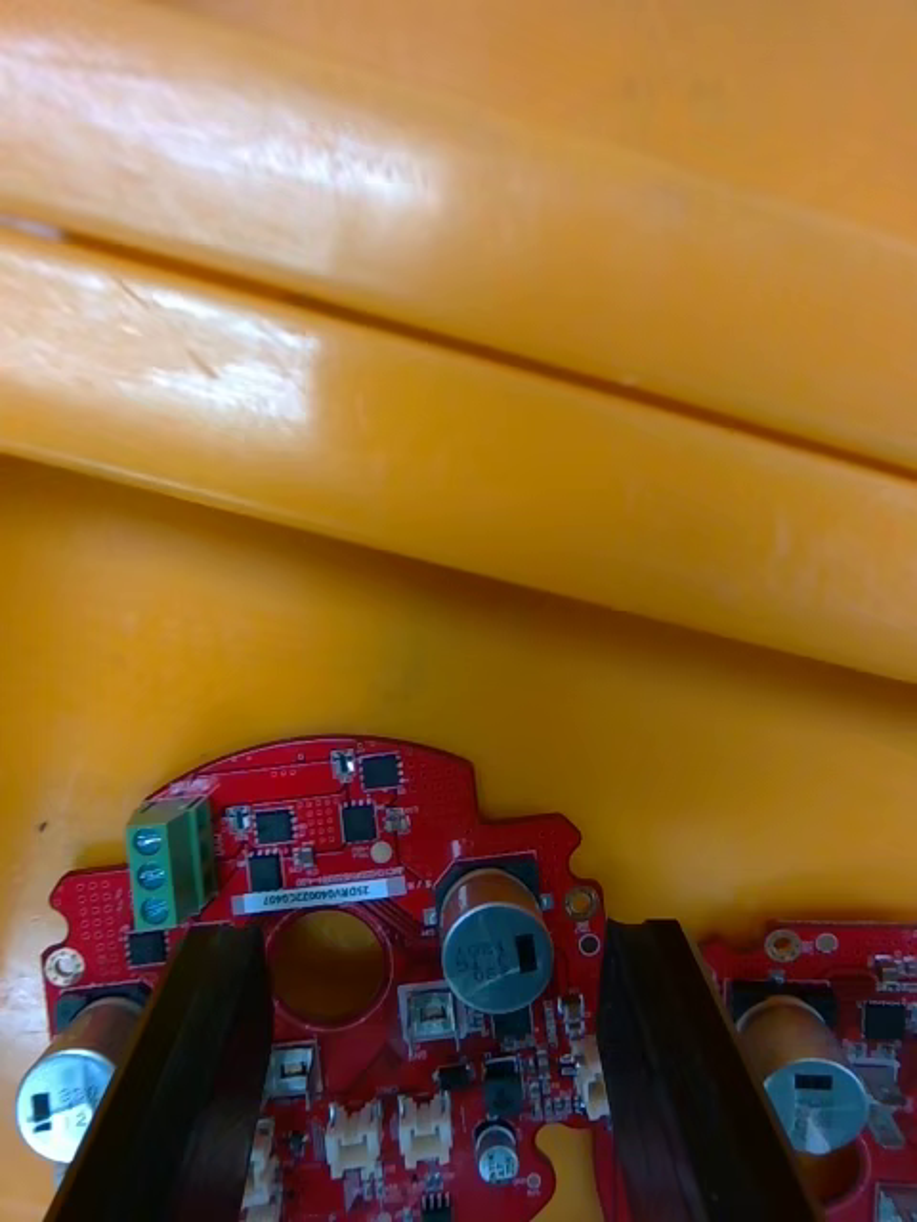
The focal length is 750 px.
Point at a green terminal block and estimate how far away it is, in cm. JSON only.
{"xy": [169, 860], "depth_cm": 10.8}
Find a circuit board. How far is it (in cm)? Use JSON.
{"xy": [384, 841], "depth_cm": 12.3}
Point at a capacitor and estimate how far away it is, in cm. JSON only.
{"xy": [493, 936], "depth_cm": 10.7}
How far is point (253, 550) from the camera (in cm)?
11.7
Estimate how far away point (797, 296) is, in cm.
5.3
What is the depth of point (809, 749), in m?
0.126
